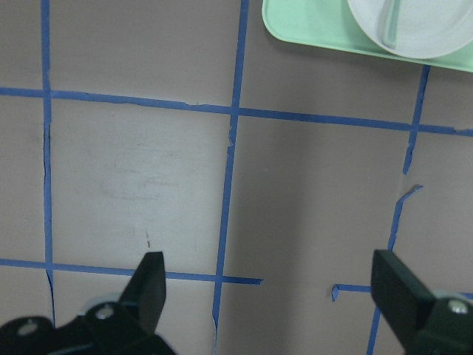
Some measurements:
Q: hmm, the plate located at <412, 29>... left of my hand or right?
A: Right.
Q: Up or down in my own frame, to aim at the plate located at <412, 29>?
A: Up.
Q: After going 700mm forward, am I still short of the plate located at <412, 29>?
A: No.
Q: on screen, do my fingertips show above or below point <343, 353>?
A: Above.
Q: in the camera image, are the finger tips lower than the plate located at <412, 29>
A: Yes.
